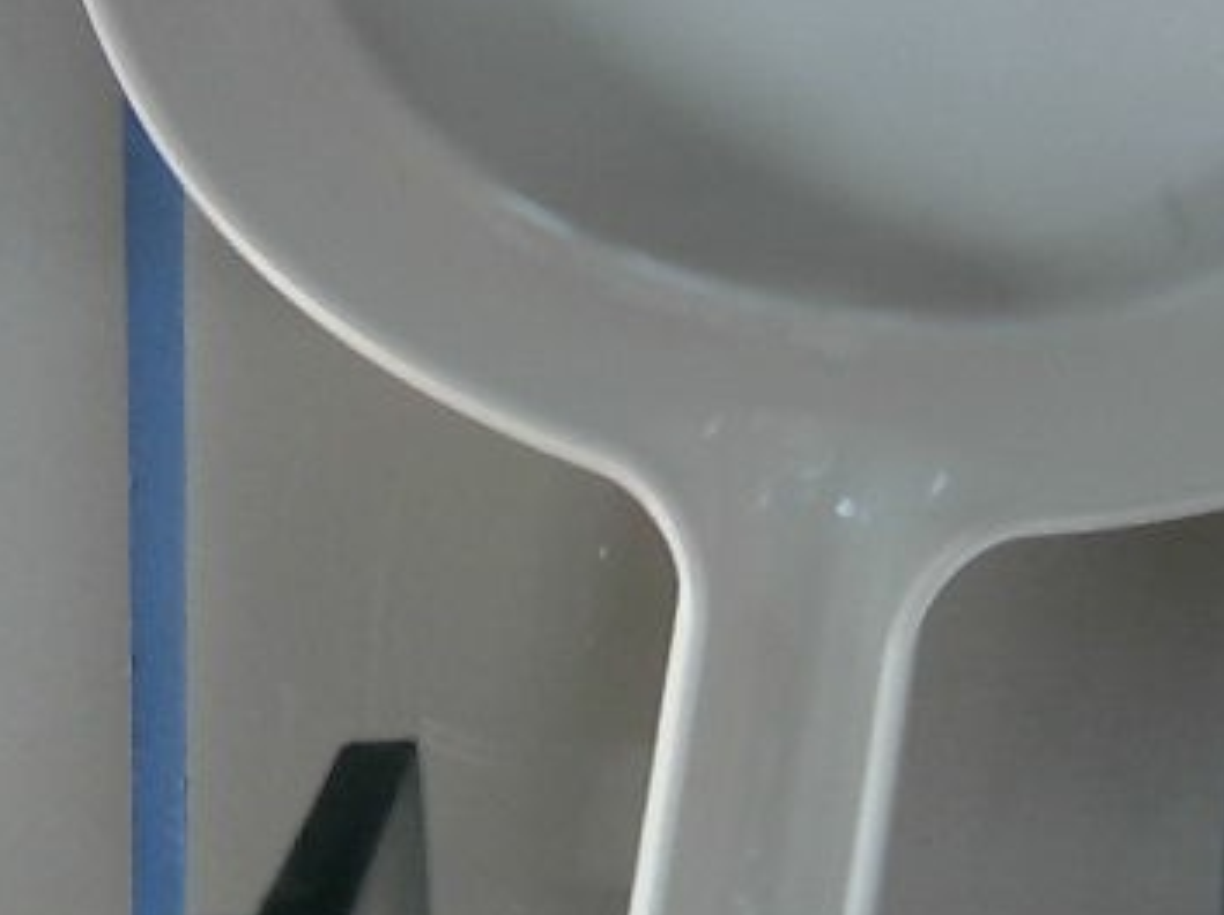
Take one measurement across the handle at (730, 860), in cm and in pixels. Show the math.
Physical size ≈ 3.2 cm
Opposite edges: (638, 849), (879, 879)
Apparent size = √((879 − 638)² + (879 − 849)²) = 243 px
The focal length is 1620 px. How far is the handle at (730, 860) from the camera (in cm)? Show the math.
Depth = focal length × physical size ÷ apparent size = 1620 × 3.2 ÷ 243 = 21.3 cm
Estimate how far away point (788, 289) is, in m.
0.254
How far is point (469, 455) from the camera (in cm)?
26.9
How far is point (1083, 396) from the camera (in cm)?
23.3
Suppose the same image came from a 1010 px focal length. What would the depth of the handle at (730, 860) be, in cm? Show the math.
Depth = focal length × physical size ÷ apparent size = 1010 × 3.2 ÷ 243 = 13.3 cm
